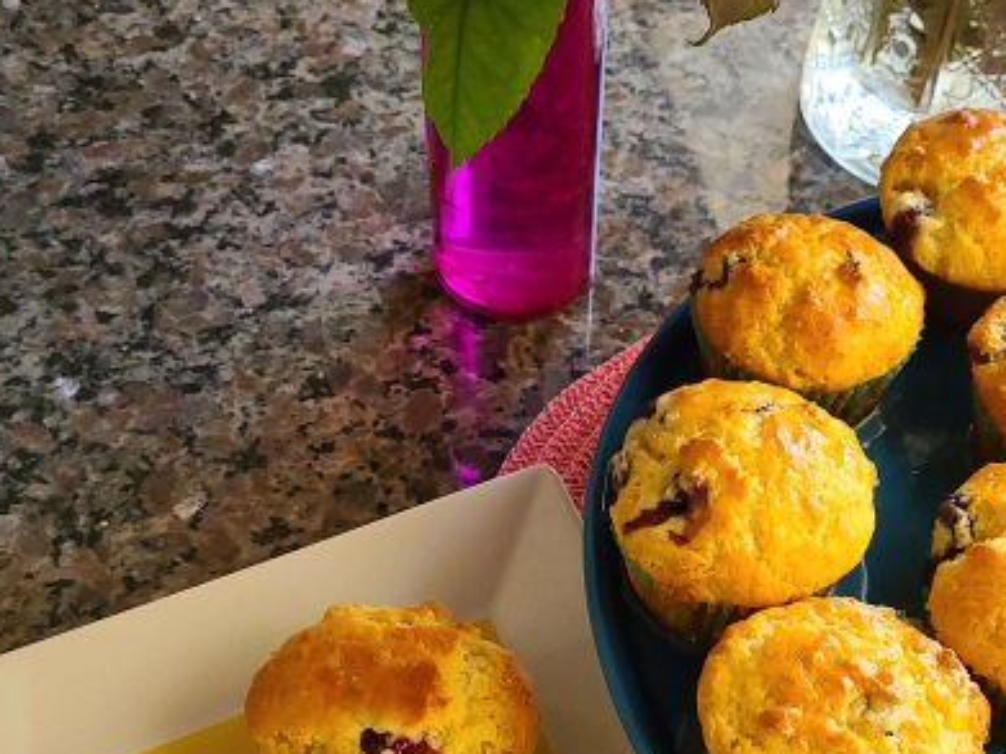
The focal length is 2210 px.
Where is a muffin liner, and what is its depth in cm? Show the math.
Pixel: (824, 400)
Edge pixels: (701, 353), (878, 400)
Size in the image = sqrt((878 - 701)^2 + (400 - 353)^2) = 183 px
True size: about 5.1 cm
Depth = focal length * true size / size in the image = 2210 * 5.1 / 183 = 61.6 cm
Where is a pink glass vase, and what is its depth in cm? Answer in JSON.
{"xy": [531, 176], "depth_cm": 65.2}
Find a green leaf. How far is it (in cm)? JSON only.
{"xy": [482, 34], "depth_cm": 56.0}
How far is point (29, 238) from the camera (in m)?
0.733
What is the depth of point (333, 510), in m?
0.671
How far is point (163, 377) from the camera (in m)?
0.703
